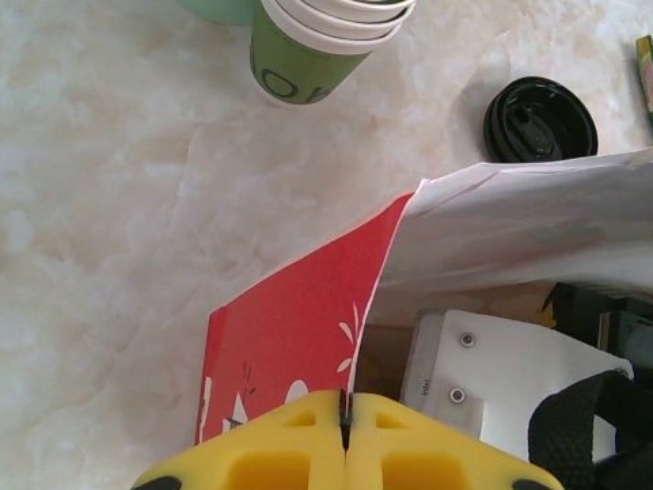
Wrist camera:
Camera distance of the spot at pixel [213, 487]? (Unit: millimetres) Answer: Roughly 64 millimetres.
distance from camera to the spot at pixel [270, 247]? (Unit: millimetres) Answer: It's 358 millimetres away.
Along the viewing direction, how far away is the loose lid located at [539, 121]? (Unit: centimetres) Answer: Estimated at 42.8 centimetres.
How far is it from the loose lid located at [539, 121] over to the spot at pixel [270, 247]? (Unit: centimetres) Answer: Best guess: 24.5 centimetres.
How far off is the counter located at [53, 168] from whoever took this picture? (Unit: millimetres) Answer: Roughly 328 millimetres from the viewpoint.
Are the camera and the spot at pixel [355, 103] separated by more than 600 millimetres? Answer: No
